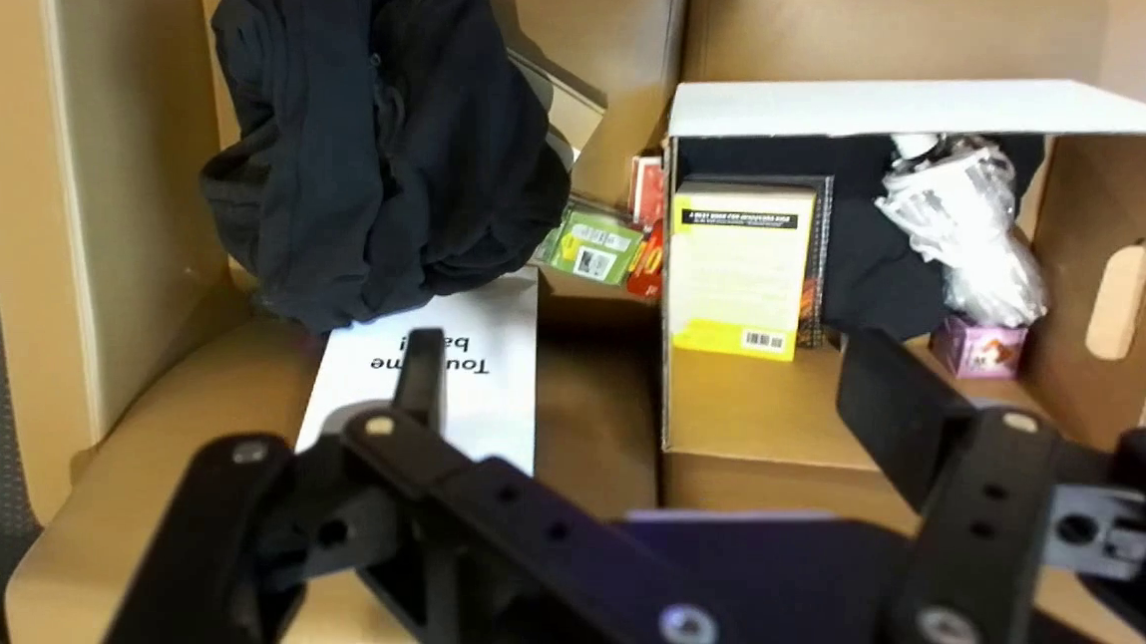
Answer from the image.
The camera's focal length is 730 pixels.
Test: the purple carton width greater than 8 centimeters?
No
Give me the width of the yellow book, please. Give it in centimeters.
Just about 14.0 centimeters.
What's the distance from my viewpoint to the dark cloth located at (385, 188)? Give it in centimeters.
Somewhere near 70.5 centimeters.
